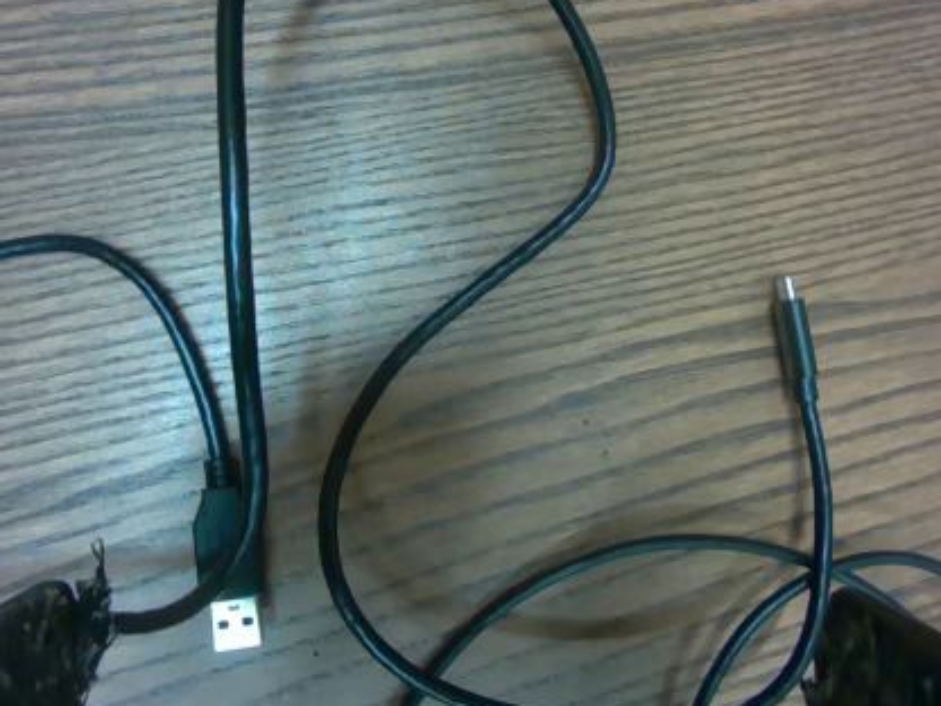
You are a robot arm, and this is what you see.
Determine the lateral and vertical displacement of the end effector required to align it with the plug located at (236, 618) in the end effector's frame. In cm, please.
left 5.8 centimetres, then down 6.6 centimetres
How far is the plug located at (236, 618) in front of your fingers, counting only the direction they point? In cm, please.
about 6.8 centimetres
